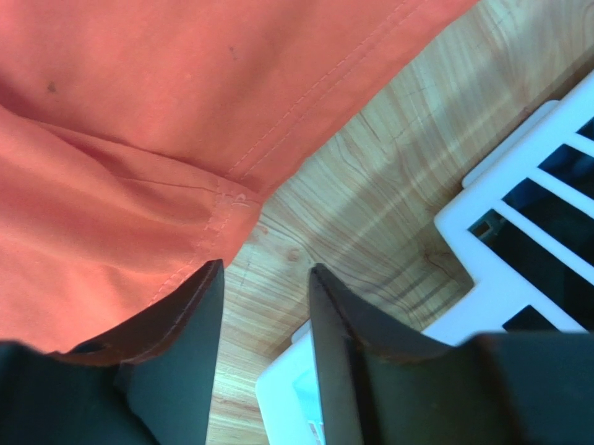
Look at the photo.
Is the orange cloth seen at (96,125) within a radius of 0.033 m around the gripper fingertips?
A) No B) Yes
A
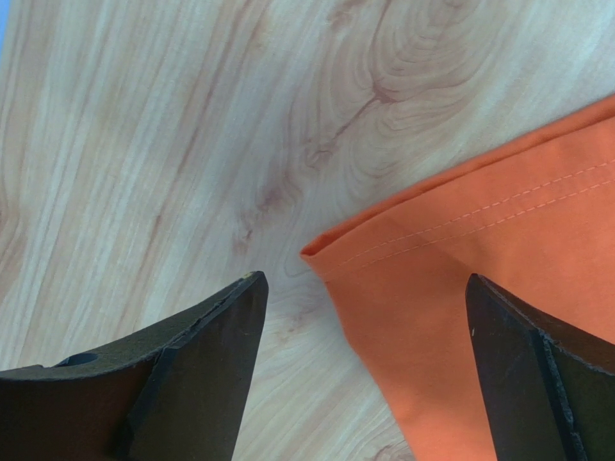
Is the orange cloth seen at (608,215) within a radius of 0.04 m around the gripper fingertips?
A) No B) Yes
A
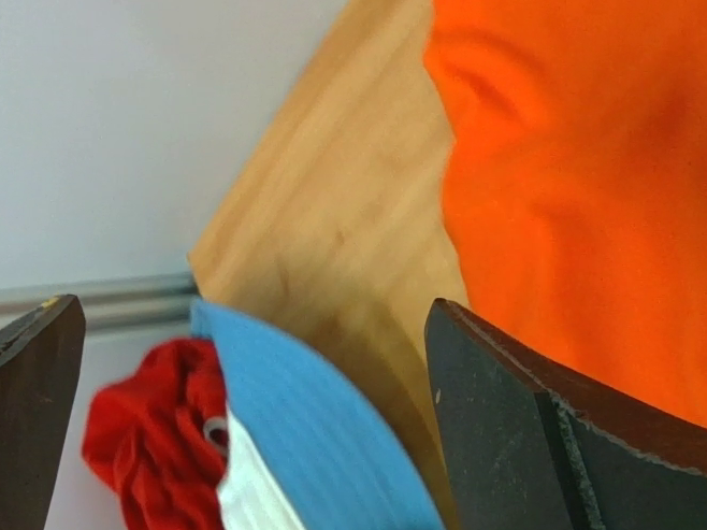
Is the orange t-shirt seen at (680,57) within a radius of 0.4 m around the gripper fingertips?
A) No B) Yes
B
